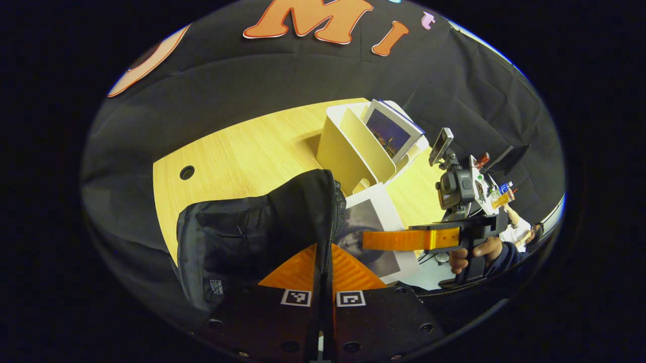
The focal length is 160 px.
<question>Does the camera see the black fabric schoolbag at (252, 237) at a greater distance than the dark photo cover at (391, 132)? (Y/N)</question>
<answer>N</answer>
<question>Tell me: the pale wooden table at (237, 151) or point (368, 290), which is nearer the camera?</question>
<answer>point (368, 290)</answer>
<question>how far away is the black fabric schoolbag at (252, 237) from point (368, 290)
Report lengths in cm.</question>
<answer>26.6</answer>
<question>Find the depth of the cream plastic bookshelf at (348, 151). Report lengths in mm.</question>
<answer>357</answer>
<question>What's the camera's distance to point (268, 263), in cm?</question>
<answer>25.6</answer>
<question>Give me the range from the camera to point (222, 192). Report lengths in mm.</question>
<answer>378</answer>
